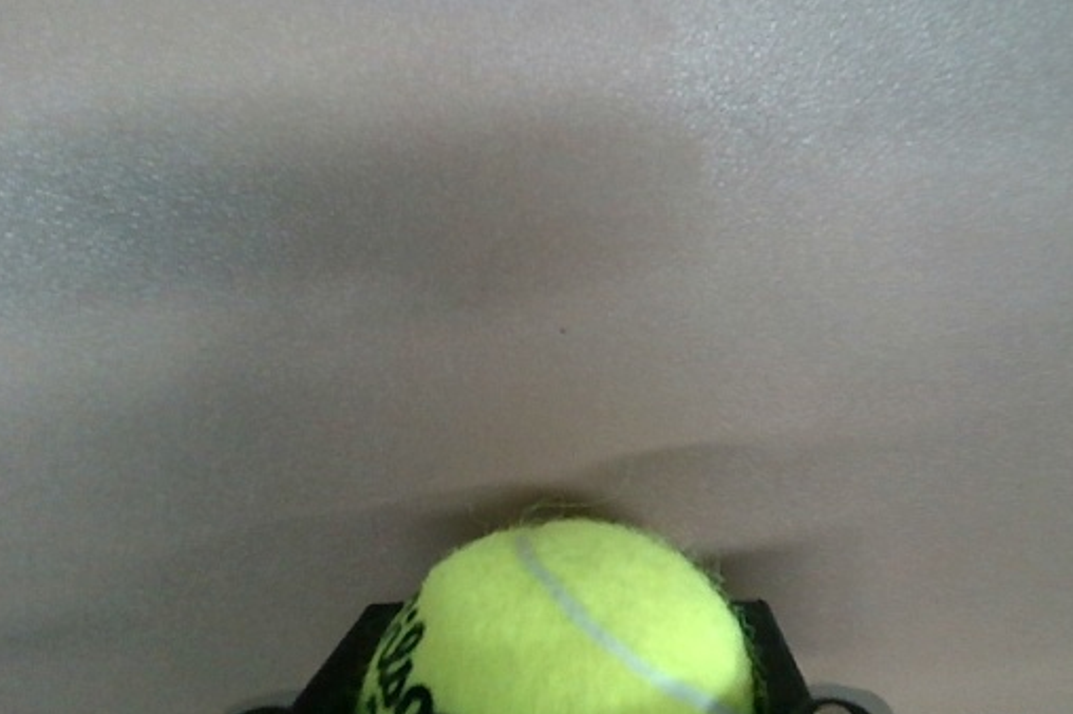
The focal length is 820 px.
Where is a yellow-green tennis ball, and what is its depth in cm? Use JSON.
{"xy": [558, 691], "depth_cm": 11.2}
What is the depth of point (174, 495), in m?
0.15
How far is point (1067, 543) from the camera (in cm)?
16.6
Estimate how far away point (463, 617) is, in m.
0.12
